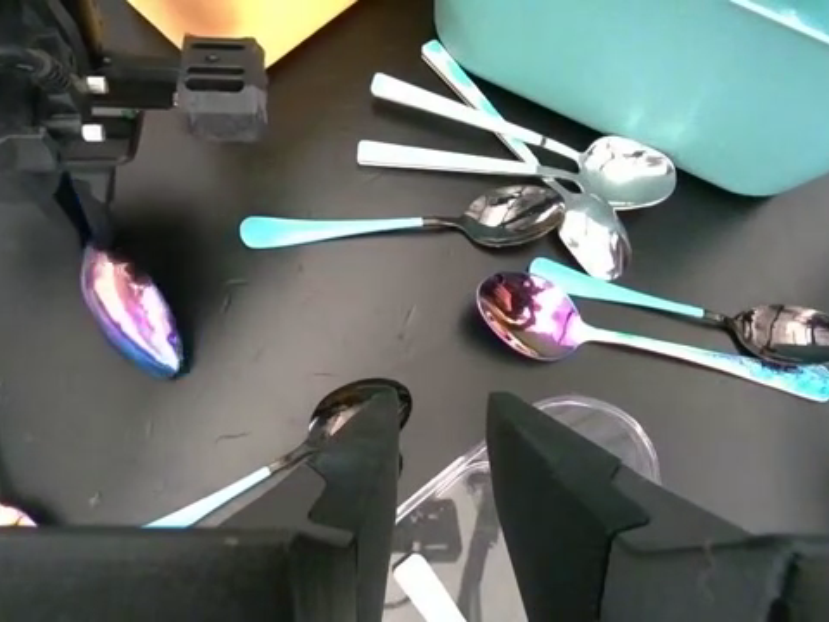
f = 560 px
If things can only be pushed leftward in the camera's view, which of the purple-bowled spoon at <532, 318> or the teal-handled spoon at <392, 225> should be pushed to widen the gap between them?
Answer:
the teal-handled spoon
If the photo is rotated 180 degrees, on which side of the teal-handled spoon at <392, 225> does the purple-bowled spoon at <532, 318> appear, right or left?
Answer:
left
